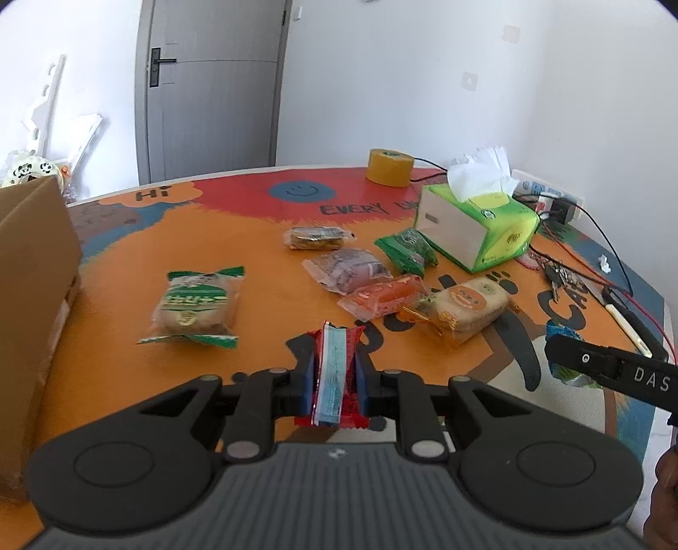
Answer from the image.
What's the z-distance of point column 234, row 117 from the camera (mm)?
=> approximately 1607 millimeters
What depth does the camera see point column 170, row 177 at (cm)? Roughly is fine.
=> approximately 160 centimeters
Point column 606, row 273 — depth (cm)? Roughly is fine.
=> approximately 38 centimeters
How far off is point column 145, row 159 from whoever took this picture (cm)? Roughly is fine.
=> approximately 144 centimeters
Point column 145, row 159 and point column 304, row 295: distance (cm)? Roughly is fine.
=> approximately 174 centimeters
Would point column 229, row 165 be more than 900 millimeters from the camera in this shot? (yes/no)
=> yes
